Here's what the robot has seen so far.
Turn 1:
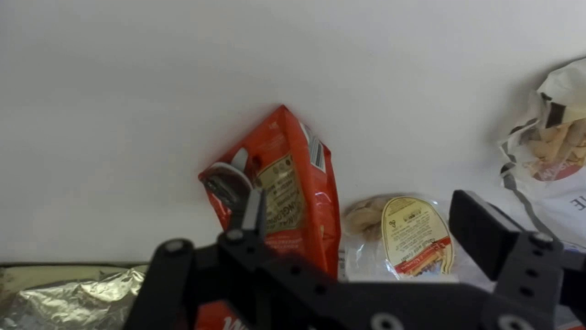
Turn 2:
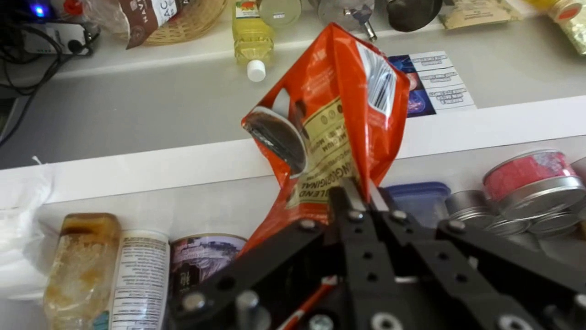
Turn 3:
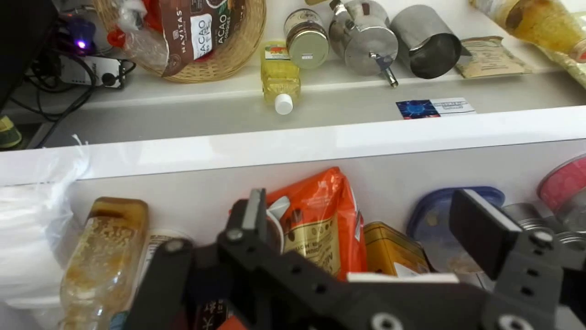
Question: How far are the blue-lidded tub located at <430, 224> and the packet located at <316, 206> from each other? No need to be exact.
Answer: 12 centimeters

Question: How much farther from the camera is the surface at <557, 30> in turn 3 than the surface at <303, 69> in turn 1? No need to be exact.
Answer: 25 centimeters

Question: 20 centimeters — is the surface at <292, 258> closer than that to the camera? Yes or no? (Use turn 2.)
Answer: yes

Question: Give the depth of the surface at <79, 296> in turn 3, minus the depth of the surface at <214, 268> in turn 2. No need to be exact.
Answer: -12 centimeters

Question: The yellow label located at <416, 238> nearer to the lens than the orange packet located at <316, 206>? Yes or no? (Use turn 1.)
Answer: no

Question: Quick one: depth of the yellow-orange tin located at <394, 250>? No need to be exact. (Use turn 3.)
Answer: 30 centimeters

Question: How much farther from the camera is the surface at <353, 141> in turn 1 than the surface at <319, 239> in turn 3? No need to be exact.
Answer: 9 centimeters

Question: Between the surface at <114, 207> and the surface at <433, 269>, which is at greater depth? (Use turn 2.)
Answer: the surface at <114, 207>

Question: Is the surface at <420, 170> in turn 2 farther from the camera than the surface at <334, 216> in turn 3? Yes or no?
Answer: yes

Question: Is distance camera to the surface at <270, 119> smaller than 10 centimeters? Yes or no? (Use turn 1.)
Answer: no

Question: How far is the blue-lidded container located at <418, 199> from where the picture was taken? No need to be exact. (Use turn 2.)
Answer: 30 centimeters

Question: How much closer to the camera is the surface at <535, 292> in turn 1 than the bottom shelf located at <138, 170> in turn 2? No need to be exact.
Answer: 19 centimeters

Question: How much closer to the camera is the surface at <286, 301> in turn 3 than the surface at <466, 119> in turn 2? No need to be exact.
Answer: 19 centimeters

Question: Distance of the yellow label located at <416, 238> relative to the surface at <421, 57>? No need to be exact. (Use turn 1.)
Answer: 19 centimeters

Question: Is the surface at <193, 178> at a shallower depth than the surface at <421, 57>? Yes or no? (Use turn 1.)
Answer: no

